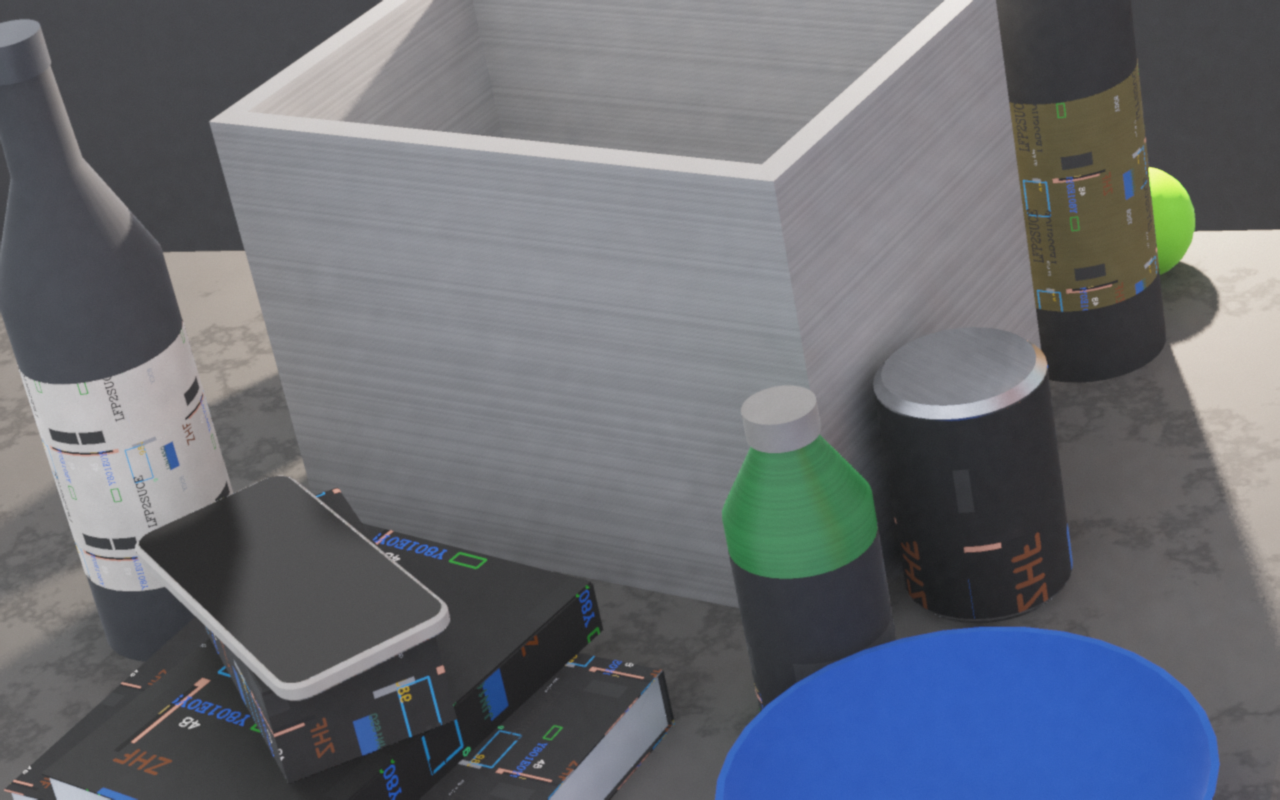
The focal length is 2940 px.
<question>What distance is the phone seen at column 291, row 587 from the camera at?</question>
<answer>1.19 m</answer>
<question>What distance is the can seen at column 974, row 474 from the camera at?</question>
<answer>1.23 m</answer>
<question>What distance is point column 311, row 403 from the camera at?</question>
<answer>1.40 m</answer>
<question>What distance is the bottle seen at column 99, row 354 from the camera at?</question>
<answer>1.28 m</answer>
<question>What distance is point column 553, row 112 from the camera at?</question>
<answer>1.48 m</answer>
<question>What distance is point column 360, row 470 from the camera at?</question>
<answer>1.41 m</answer>
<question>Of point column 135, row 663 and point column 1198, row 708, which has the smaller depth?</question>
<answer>point column 1198, row 708</answer>
